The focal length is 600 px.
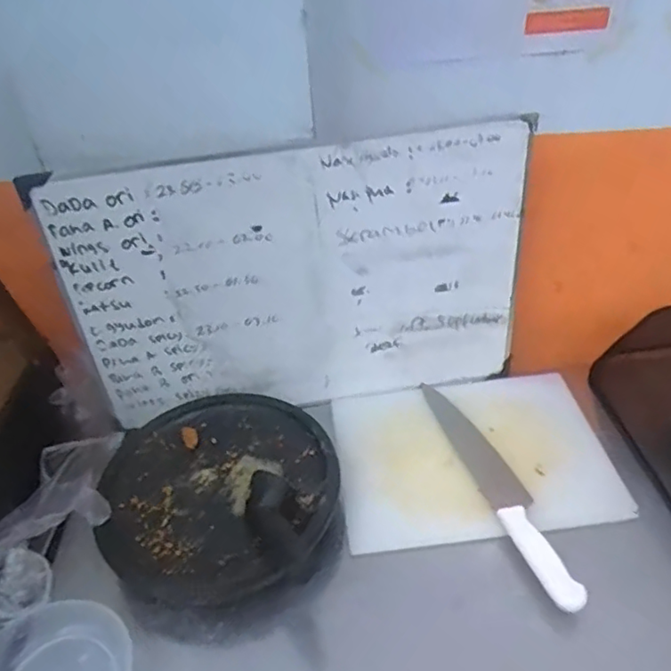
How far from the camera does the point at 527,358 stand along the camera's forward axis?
3.471ft

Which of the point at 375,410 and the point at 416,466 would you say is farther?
the point at 375,410

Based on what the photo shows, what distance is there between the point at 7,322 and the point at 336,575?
676mm

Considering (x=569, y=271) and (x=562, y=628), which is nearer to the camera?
(x=562, y=628)

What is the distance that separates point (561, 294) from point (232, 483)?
61.1 cm

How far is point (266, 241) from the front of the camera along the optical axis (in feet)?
2.502

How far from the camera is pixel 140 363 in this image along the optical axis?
0.838 metres

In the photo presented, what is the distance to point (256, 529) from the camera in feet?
2.242

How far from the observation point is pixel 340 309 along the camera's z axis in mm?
835

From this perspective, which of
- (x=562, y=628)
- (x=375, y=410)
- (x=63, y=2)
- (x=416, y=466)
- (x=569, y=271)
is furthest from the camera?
(x=569, y=271)

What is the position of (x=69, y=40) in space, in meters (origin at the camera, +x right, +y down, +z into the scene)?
(-0.260, -0.289, 0.590)

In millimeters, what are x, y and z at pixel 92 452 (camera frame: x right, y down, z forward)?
(-319, 154, 793)

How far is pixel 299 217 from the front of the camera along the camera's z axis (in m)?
0.751

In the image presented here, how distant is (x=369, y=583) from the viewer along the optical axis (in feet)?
2.321

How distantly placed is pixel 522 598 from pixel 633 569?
0.130m

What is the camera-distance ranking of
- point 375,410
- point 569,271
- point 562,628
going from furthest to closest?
point 569,271
point 375,410
point 562,628

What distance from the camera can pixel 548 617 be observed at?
2.202ft

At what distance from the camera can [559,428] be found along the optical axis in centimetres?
82.8

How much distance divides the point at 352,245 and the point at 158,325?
28.1 cm

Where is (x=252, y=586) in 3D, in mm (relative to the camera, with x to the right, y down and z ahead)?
(-93, 280, 671)

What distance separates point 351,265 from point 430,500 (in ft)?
1.043

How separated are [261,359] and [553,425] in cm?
41.8

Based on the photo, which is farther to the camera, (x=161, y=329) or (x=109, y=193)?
(x=161, y=329)
